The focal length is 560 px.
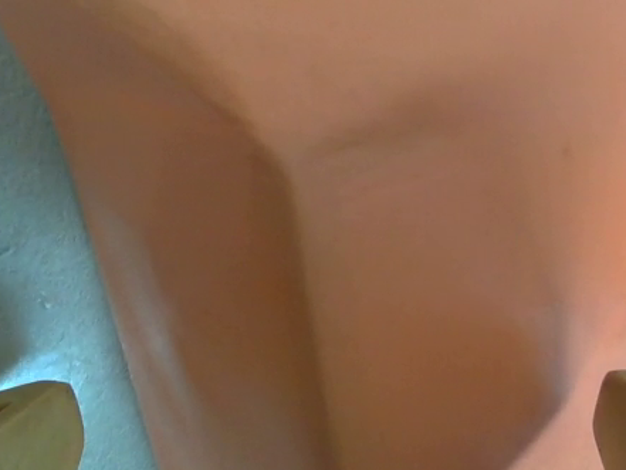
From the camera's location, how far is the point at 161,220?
10.3cm

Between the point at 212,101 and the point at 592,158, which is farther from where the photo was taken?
the point at 592,158

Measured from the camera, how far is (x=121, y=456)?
0.414ft

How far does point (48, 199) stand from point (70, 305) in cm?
2.2

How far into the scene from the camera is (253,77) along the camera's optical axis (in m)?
0.096

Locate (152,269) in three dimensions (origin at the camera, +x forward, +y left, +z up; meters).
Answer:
(0.106, 0.030, -0.006)

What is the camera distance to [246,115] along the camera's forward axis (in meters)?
0.097

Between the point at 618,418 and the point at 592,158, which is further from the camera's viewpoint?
the point at 592,158

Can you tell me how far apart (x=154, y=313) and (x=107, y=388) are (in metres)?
0.023

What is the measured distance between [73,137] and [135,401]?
0.060m

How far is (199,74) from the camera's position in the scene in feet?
0.306

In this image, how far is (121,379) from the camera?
12.1 centimetres

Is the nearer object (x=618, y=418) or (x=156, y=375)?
(x=618, y=418)

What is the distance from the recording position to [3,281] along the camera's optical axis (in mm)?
101

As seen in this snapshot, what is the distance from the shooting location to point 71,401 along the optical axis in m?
0.096

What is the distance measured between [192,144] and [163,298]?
3.1cm

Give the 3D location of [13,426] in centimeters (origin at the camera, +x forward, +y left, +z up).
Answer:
(8.0, 4.2, -2.7)

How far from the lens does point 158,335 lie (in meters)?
0.112

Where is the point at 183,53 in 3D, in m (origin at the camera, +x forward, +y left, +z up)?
(0.092, 0.022, 0.031)

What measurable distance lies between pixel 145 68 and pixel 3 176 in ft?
0.102
